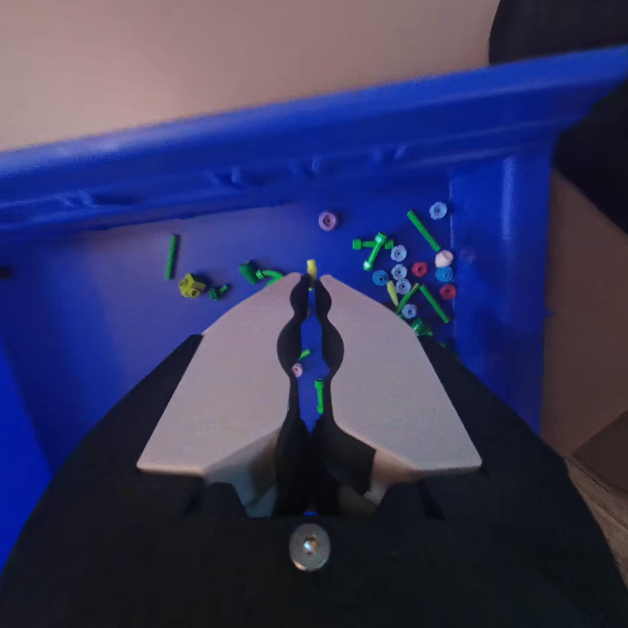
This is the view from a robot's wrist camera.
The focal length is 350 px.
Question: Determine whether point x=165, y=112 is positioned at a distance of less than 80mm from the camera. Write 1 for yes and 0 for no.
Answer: 0

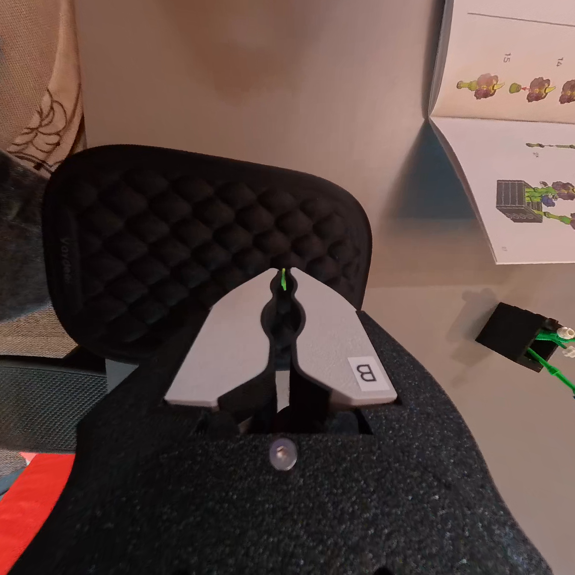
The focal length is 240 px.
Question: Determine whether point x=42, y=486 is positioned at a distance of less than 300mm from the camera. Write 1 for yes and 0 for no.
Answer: 0

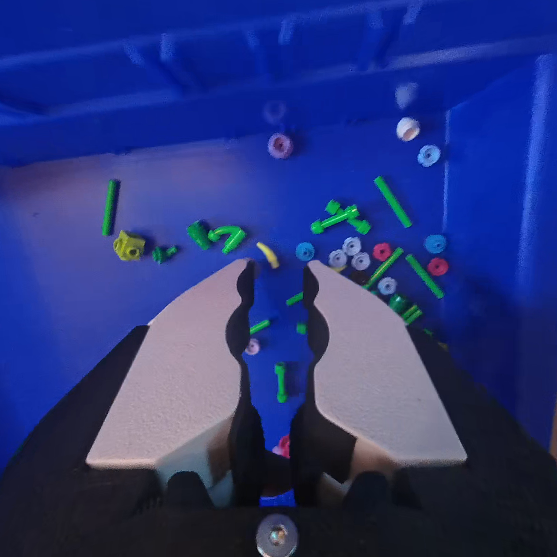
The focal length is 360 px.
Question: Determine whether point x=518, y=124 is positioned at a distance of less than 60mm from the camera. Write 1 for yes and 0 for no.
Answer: 0

